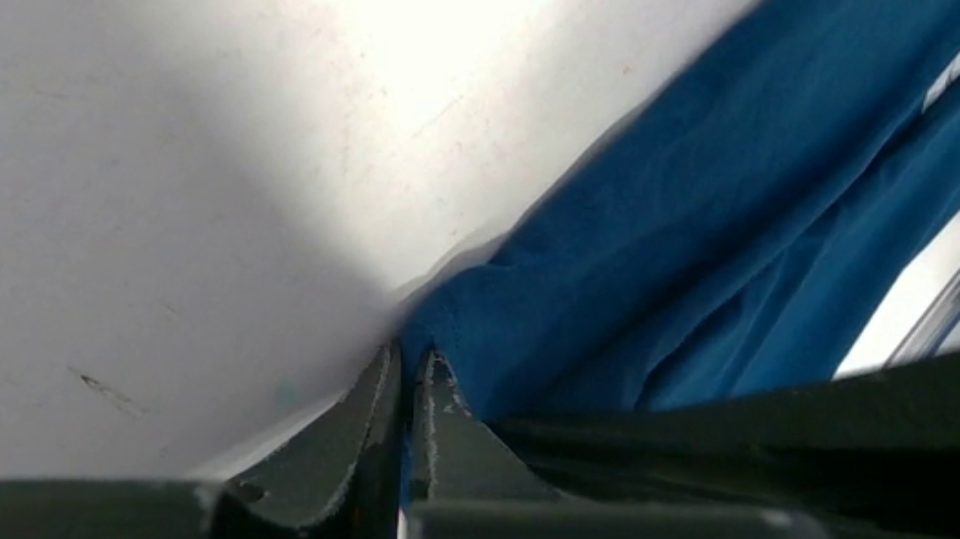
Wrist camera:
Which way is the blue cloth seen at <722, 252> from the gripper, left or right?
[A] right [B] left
[A] right
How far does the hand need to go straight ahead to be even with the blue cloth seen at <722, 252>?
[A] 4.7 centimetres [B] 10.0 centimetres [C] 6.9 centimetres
[C] 6.9 centimetres
